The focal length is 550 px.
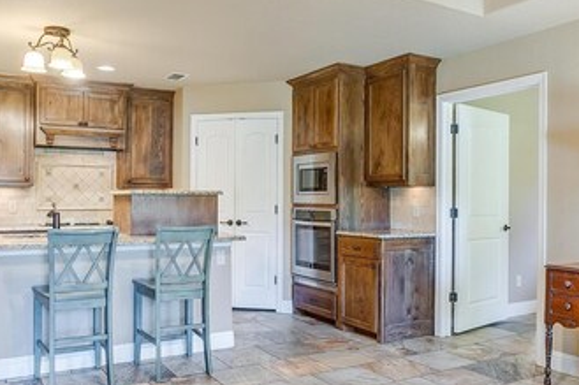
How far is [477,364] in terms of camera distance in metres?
3.98

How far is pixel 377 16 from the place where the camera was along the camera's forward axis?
3772 mm

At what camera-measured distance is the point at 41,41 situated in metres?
4.25

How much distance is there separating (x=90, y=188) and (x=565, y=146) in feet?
15.9

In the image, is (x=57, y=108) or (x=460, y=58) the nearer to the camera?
(x=460, y=58)

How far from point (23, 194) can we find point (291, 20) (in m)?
3.72

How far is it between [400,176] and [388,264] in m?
0.78

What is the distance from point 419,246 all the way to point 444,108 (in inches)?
49.1

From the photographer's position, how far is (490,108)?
555 cm

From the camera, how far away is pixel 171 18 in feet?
12.4

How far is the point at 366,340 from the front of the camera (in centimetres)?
468

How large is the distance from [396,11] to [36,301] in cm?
306

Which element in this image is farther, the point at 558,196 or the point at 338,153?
the point at 338,153

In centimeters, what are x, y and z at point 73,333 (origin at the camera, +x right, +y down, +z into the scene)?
(-152, 99, 383)

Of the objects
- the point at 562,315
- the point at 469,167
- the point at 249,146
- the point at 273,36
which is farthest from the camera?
the point at 249,146

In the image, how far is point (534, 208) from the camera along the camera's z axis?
5643 mm

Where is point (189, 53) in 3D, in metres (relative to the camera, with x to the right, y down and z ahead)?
(-0.86, -1.20, 4.73)

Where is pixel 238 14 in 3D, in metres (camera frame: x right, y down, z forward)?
(-0.34, -1.20, 3.72)

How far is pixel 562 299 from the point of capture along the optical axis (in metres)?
3.38

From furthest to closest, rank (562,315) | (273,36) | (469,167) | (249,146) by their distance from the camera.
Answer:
(249,146)
(469,167)
(273,36)
(562,315)

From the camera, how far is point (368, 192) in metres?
5.29

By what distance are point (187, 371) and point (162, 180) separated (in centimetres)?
302
